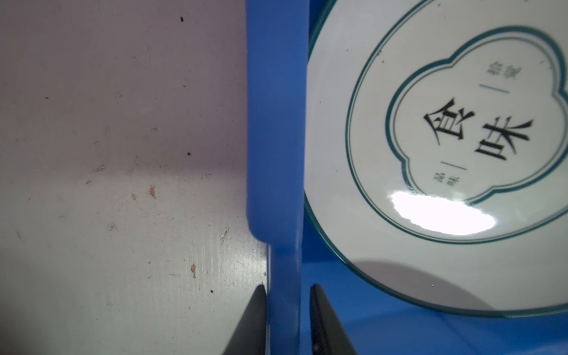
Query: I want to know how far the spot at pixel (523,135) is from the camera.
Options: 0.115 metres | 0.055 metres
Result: 0.115 metres
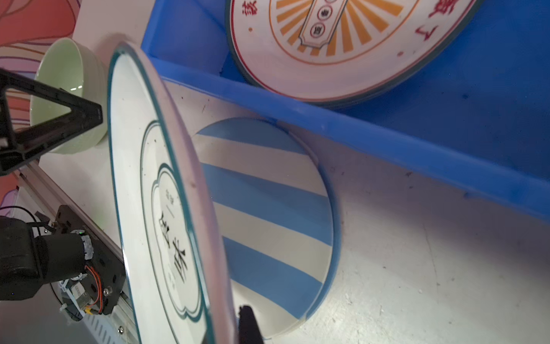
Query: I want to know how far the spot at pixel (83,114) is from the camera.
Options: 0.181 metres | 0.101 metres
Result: 0.181 metres
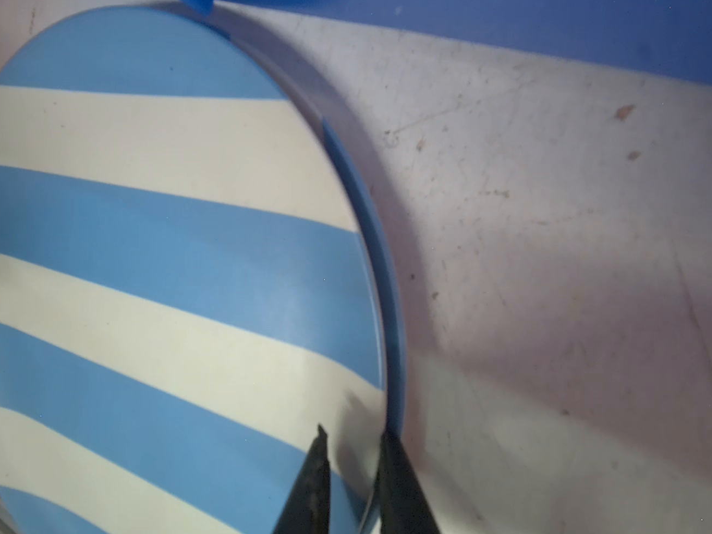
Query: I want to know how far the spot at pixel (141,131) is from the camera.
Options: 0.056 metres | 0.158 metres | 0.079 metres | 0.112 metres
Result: 0.112 metres
